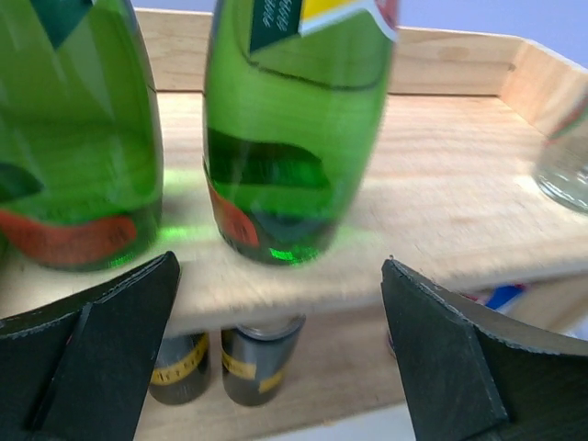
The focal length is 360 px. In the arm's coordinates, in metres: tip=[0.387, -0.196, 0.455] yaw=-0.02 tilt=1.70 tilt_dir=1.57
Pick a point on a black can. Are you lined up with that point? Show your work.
Black can: pixel (258, 351)
Spot straight below the gripper: (274, 283)
Offset right in the image ~ 0.001 m
Offset up in the image ~ 0.014 m (measured parallel to the ground, though from here the point appears below the landing spot)
Image right, in the arm's axes = (cos(yaw), sin(yaw)) = (cos(-0.02), sin(-0.02)) = (1.000, -0.020)
Image up, in the arm's axes = (-sin(yaw), cos(yaw)) = (0.020, 1.000)
Move = offset right * image right + offset up * image up = 0.001 * (1.000, -0.020) + 0.014 * (0.020, 1.000) = (0.001, 0.014) m
Target = tip + move = (0.387, -0.196) + (0.001, 0.014) = (0.388, -0.182) m
Length of the move = sqrt(0.001**2 + 0.014**2) = 0.014 m
Lined up (within 0.02 m)? 0.014 < 0.02, so yes
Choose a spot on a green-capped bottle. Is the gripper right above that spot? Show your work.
Green-capped bottle: pixel (299, 69)
Spot straight below the gripper: (274, 283)
Offset right in the image ~ -0.004 m
Offset up in the image ~ 0.008 m
Image right, in the arm's axes = (cos(yaw), sin(yaw)) = (cos(-0.02), sin(-0.02)) = (1.000, -0.020)
Image up, in the arm's axes = (-sin(yaw), cos(yaw)) = (0.020, 1.000)
Move = offset right * image right + offset up * image up = -0.004 * (1.000, -0.020) + 0.008 * (0.020, 1.000) = (-0.004, 0.008) m
Target = tip + move = (0.387, -0.196) + (-0.004, 0.008) = (0.383, -0.188) m
Length of the move = sqrt((-0.004)**2 + 0.008**2) = 0.009 m
Lined up (within 0.02 m)? 0.009 < 0.02, so yes
